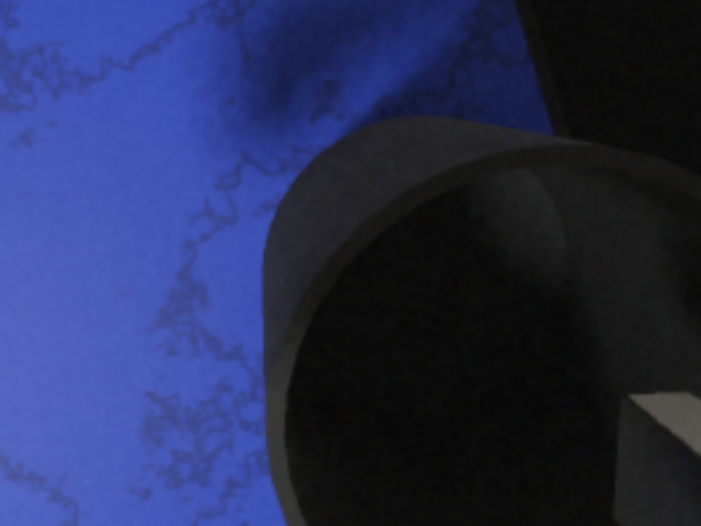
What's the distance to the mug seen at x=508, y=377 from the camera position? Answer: It's roughly 237 millimetres from the lens.
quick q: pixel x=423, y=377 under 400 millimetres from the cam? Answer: Yes
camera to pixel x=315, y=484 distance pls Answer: About 155 millimetres from the camera.
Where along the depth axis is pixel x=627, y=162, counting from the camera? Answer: Roughly 122 millimetres from the viewpoint.
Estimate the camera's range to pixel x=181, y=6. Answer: The depth is 206 millimetres.
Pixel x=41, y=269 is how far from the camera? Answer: Close to 217 millimetres.
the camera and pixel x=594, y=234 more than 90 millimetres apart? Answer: Yes
